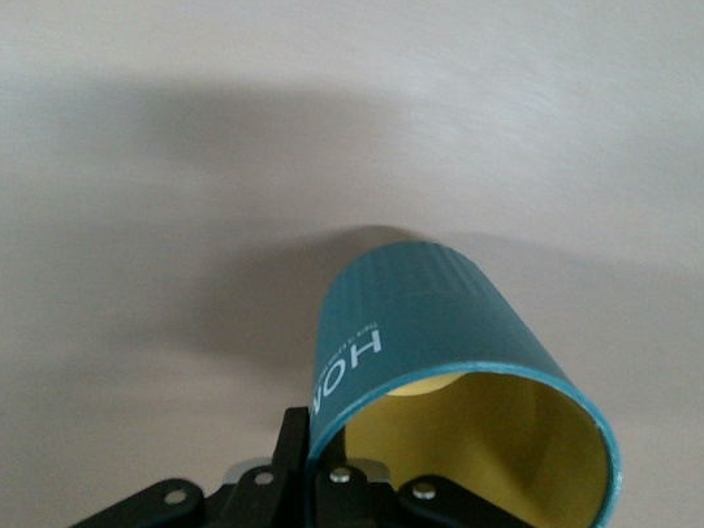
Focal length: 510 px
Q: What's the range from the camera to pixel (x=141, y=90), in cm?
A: The depth is 21.7 cm.
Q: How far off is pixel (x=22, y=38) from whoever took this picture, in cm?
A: Somewhere near 21.1 cm.
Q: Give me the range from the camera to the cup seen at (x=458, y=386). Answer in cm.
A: 22.1 cm or so.
